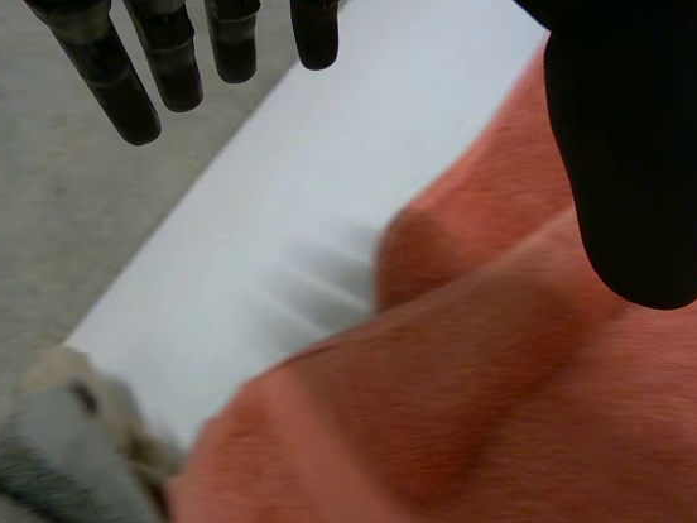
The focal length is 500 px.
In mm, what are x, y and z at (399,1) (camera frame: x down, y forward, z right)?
(-287, 543, 56)

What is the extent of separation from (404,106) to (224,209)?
20.9 cm

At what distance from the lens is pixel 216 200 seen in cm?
52.8

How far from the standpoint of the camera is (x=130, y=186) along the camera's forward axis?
0.517 m

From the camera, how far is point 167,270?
0.516 meters

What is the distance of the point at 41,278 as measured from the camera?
0.491m

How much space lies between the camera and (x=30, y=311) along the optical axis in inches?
19.38

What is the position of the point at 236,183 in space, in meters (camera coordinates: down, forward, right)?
(-0.083, 0.525, -0.120)

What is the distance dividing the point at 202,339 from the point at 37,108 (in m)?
0.273

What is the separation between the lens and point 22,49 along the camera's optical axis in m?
0.437

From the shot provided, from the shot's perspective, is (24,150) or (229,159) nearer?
(24,150)

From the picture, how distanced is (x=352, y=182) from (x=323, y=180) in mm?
33

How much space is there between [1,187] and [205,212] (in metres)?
0.190

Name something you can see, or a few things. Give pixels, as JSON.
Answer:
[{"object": "towel", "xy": [494, 417]}]

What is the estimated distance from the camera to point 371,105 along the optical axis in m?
0.466

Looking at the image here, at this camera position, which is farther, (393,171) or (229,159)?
(229,159)

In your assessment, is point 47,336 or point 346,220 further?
point 47,336

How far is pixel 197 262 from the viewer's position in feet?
1.612
